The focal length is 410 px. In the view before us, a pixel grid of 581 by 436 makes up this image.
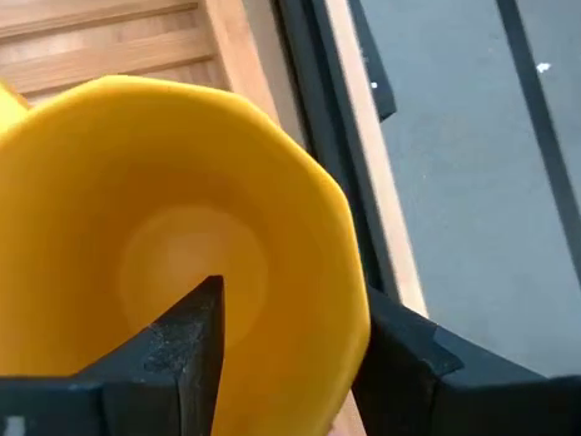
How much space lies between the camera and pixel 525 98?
1.200 metres

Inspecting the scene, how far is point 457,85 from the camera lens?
115.2cm

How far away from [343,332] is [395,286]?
0.366 ft

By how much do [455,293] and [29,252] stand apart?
1.112 m

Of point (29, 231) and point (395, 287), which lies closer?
point (29, 231)

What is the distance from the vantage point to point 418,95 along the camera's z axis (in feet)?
3.670

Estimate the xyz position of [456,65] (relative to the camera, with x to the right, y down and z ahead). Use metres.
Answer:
(0.445, -0.412, 1.158)

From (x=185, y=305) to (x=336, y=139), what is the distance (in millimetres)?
123

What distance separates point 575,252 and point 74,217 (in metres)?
1.361

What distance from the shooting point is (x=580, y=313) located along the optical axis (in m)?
1.164

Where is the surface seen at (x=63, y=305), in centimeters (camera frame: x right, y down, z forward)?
(-5.9, 2.3, 10.0)

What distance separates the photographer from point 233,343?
0.123m

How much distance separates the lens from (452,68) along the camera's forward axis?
115.5 centimetres

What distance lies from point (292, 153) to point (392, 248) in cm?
12.4

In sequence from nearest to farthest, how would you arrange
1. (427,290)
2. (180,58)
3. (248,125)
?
(248,125) → (180,58) → (427,290)

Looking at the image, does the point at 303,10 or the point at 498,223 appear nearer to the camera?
the point at 303,10

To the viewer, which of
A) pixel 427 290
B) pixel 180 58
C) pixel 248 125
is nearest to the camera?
pixel 248 125

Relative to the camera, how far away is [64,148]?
0.257 feet

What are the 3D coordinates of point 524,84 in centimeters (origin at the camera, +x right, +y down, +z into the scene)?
(64.3, -37.0, 120.5)

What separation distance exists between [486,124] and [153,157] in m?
1.225

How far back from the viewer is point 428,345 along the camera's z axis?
71 millimetres

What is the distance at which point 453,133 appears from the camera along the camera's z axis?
44.57 inches

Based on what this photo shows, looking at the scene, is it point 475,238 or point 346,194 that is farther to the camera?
point 475,238
